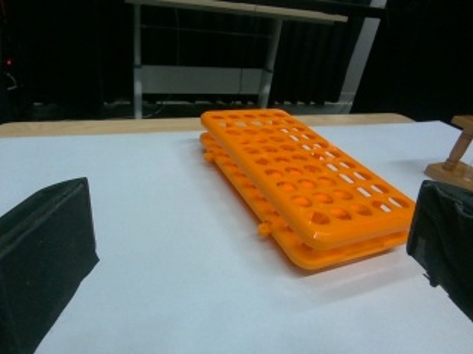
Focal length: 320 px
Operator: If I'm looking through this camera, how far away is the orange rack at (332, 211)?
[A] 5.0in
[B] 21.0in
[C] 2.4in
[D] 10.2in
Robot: D
